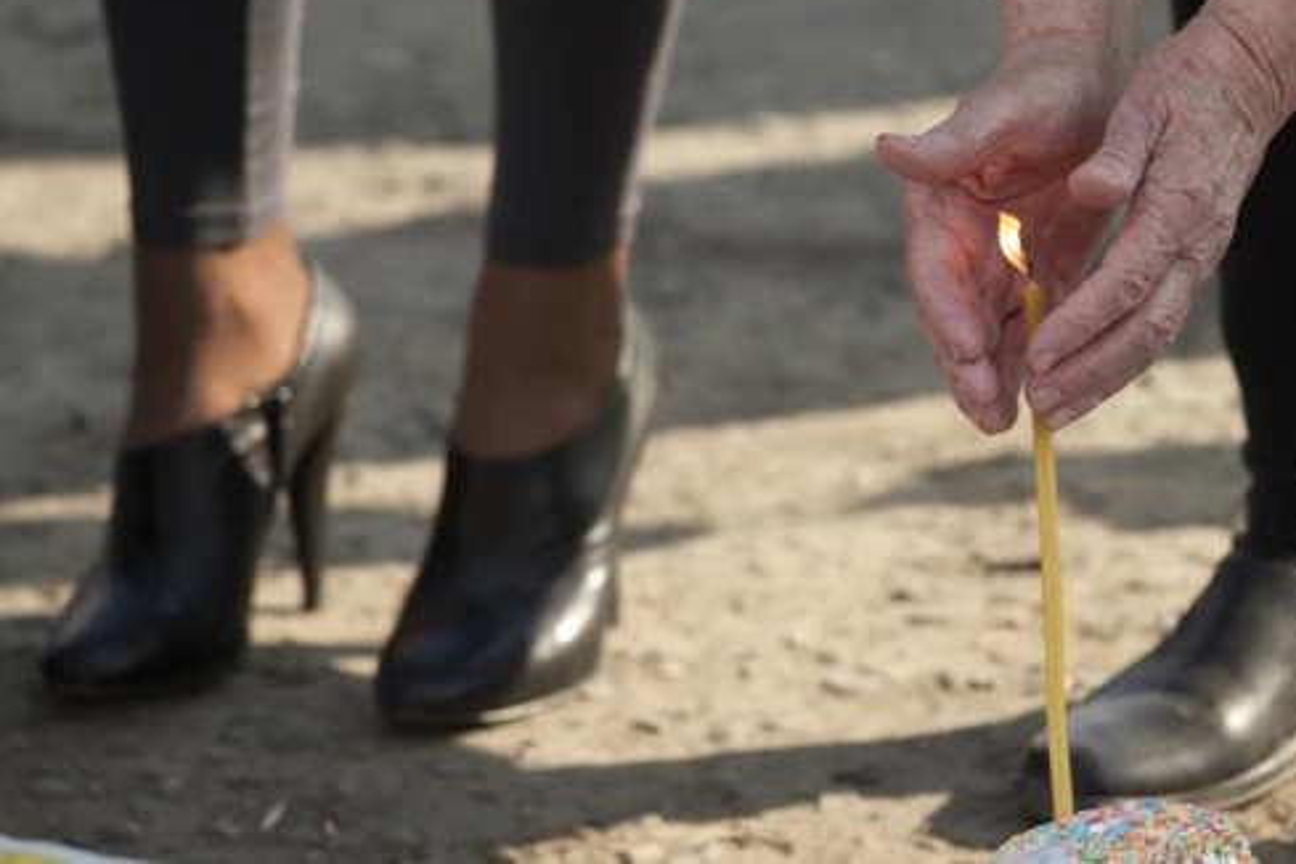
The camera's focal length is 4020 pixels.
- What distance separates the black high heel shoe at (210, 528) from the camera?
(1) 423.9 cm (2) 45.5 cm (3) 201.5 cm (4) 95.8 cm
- 3
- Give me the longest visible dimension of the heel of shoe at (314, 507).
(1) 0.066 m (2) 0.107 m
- 2
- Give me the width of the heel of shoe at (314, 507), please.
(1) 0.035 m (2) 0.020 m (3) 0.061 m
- 2
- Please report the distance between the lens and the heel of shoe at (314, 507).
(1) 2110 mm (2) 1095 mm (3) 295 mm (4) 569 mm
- 1
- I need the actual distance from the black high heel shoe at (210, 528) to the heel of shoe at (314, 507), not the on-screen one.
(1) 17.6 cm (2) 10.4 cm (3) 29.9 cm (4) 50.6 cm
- 2
